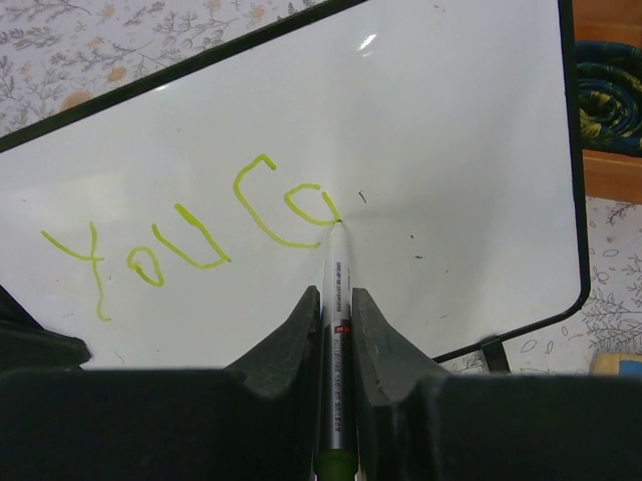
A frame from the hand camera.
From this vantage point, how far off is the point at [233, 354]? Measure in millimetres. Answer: 256 millimetres
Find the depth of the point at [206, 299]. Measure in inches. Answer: 9.2 inches
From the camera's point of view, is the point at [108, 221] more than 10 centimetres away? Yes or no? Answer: yes
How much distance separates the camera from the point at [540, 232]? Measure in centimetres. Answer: 22.5 centimetres
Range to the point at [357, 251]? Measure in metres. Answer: 0.225 metres
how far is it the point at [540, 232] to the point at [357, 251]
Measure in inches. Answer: 3.9 inches
